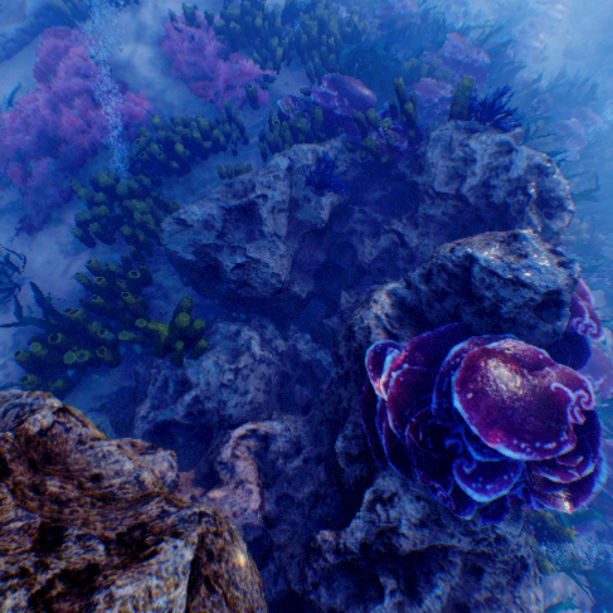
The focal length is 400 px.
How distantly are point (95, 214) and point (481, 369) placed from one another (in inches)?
214

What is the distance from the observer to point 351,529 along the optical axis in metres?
2.81

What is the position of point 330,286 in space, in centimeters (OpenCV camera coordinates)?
(32, -30, 568)

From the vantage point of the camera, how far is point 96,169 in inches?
264

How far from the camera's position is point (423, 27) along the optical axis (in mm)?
9288

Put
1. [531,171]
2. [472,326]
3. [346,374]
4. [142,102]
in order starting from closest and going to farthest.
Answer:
[472,326] < [346,374] < [531,171] < [142,102]

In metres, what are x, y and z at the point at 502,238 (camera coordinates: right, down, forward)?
(1.75, -0.62, 3.66)

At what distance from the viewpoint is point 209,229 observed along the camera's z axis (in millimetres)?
4528

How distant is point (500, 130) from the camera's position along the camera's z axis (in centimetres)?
483

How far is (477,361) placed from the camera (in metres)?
2.95

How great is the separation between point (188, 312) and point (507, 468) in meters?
3.52

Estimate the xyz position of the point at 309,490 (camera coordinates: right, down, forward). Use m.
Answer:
(0.01, 1.55, 3.59)

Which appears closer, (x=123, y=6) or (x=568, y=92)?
(x=123, y=6)

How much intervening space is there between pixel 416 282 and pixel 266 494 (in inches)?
91.1

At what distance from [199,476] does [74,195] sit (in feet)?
17.6

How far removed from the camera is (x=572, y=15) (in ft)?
51.3

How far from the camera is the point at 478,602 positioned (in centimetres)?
289

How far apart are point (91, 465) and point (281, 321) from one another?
12.5ft

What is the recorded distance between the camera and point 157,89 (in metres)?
7.26

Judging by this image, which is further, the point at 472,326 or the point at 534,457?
the point at 472,326

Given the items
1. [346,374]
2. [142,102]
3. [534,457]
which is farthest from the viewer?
[142,102]

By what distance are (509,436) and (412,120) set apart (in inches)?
166

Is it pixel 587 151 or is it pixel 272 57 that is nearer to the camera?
pixel 272 57
